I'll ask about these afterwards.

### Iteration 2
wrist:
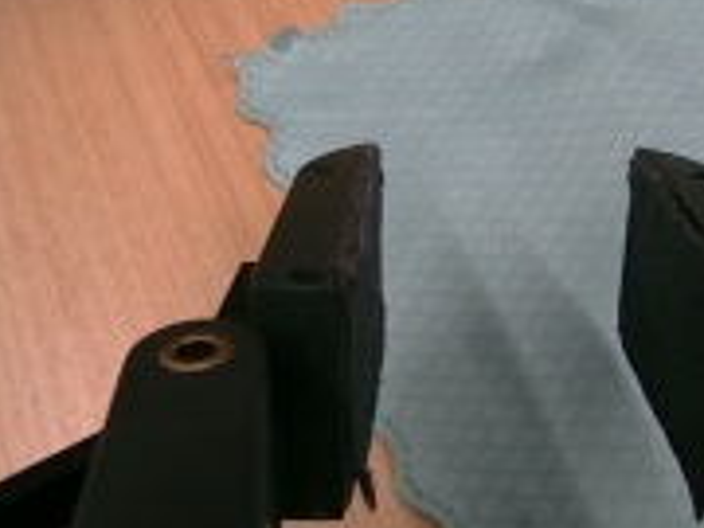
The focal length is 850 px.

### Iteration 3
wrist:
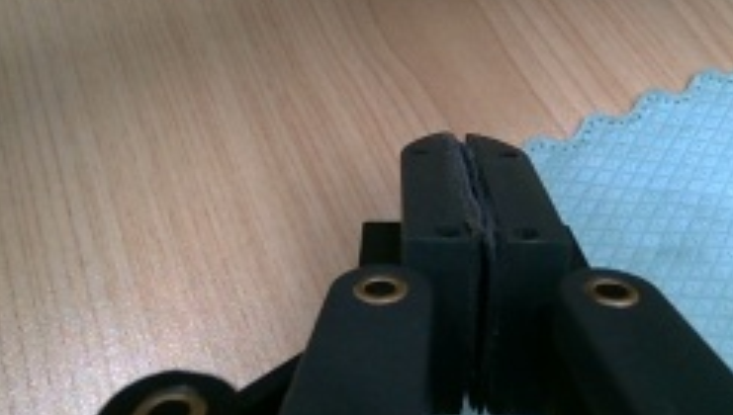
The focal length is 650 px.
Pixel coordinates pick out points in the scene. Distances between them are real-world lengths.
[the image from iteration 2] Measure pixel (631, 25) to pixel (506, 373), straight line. About 6.7 cm, straight-line.
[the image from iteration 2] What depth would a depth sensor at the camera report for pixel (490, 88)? Looks like 14.0 cm.
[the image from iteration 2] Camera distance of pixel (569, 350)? Looks like 11.8 cm.
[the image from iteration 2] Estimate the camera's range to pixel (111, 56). I'd say 15.6 cm.
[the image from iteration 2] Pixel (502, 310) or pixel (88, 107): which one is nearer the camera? The nearer one is pixel (502, 310).
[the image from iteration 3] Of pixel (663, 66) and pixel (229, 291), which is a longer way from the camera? It's pixel (663, 66).
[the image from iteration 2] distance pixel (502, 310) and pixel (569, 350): About 1.1 cm apart.
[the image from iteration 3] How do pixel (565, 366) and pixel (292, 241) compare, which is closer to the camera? Closer: pixel (565, 366)
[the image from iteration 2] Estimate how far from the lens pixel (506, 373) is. Its depth is about 11.8 cm.
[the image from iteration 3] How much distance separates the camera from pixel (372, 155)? Its depth is about 12.2 cm.
